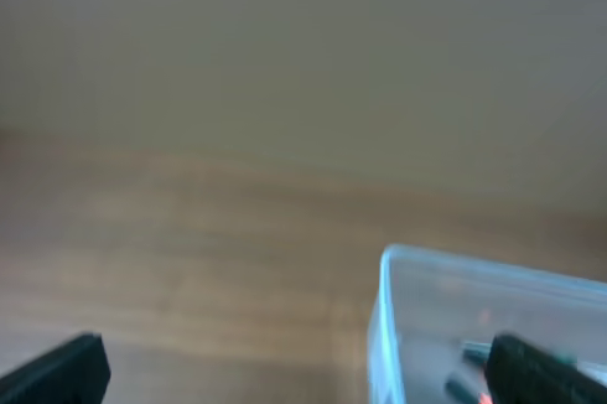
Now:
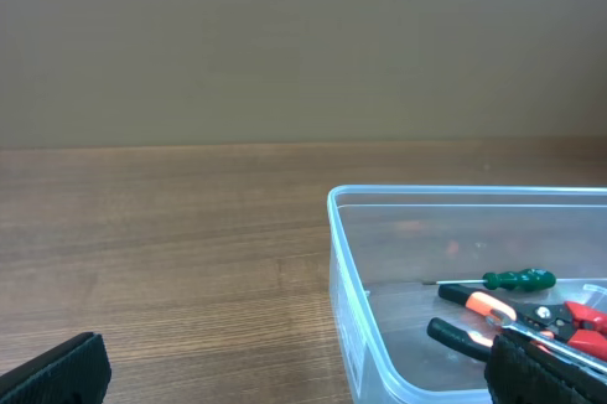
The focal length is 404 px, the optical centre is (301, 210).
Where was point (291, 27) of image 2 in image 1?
[375, 81]
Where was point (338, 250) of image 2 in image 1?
[382, 304]
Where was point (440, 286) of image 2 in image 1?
[465, 350]
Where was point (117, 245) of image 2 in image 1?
[198, 254]
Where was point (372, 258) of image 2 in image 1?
[409, 311]
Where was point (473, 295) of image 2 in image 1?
hidden
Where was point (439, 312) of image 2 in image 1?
[461, 369]
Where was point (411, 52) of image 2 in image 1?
[484, 116]
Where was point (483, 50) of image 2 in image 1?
[556, 123]
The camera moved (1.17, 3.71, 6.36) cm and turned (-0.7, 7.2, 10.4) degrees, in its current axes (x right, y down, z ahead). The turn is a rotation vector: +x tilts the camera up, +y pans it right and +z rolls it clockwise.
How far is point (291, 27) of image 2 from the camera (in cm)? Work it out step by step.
In image 1: (375, 81)
Lens distortion: small
Without the rotation = (375, 81) rotated by (0.7, -7.2, -10.4) degrees = (299, 70)
Disparity in y = 70 - 27 = 43 px
Pixels from centre = 70 - 210 = -140 px
Depth = (focal length * move down - pixels from centre * move ahead) / disparity = (404 * 3.71 - (-140) * 6.36) / 43 = (1498.84 - (-890.4)) / 43 = 2389.24 / 43 = 55.6 cm
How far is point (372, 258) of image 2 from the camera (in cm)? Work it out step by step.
In image 1: (409, 311)
Lens distortion: small
Without the rotation = (409, 311) rotated by (0.7, -7.2, -10.4) degrees = (372, 287)
Disparity in y = 287 - 258 = 29 px
Pixels from centre = 287 - 210 = 77 px
Depth = (focal length * move down - pixels from centre * move ahead) / disparity = (404 * 3.71 - 77 * 6.36) / 29 = (1498.84 - 489.72) / 29 = 1009.12 / 29 = 34.8 cm
